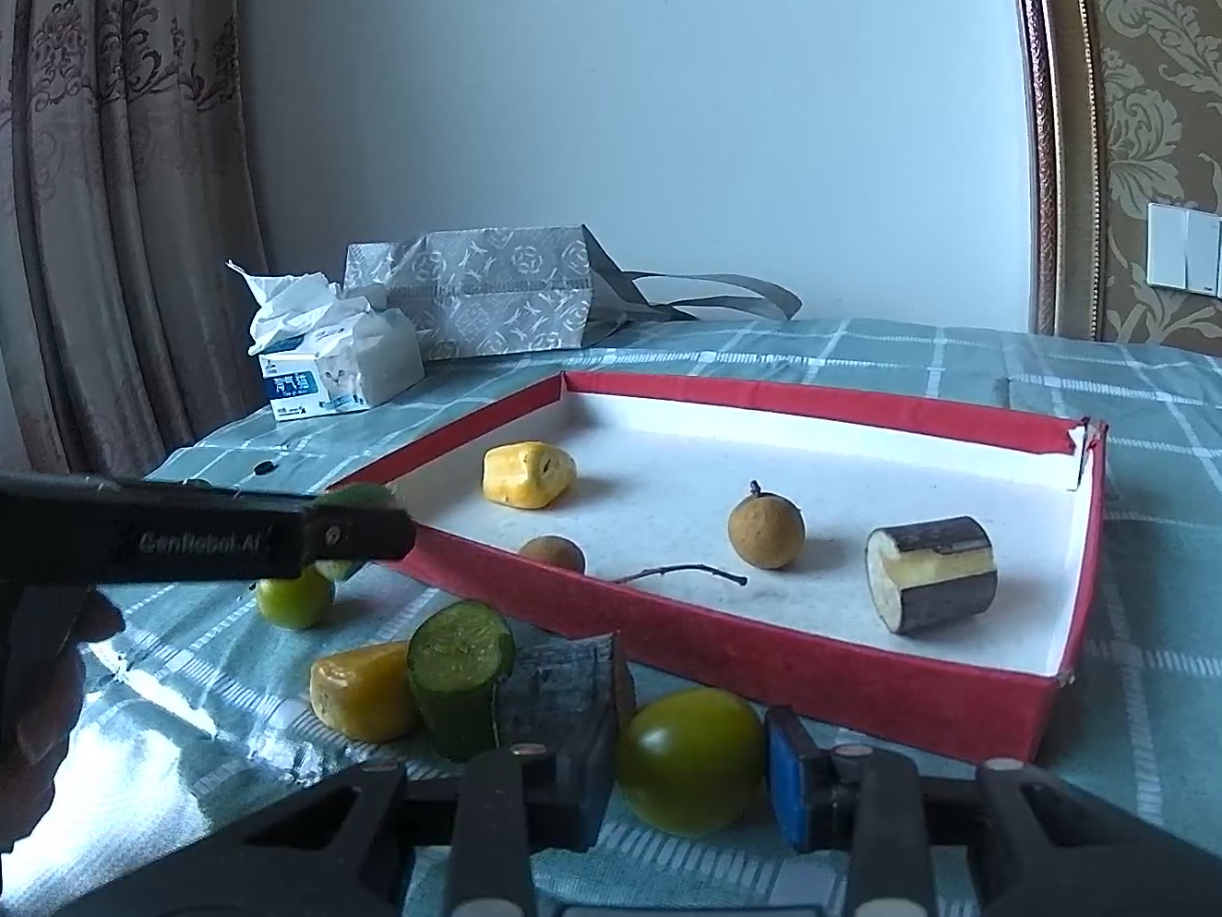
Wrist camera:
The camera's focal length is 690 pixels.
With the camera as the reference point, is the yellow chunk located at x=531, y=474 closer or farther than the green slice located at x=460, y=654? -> Farther.
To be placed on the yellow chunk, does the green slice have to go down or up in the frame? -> Up.
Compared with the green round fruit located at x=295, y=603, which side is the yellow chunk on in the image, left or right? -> Right.
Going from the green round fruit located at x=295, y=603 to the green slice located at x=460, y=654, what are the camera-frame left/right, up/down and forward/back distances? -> 9.7 cm right, 0.8 cm down, 6.5 cm back.
